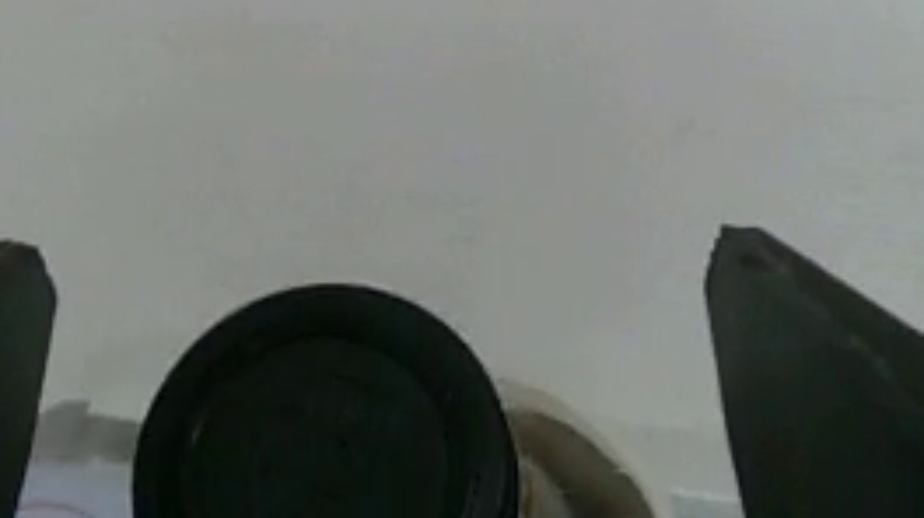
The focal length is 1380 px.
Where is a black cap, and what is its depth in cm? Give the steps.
Position in the image: (327, 460)
Edge pixels: (134, 481), (516, 481)
Size in the image = 516 - 134 = 382 px
Real size ≈ 3.1 cm
Depth = focal length × real size / size in the image = 1380 × 3.1 / 382 = 11.2 cm
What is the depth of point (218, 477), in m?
0.111
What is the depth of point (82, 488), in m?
0.272
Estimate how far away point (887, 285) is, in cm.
36.5
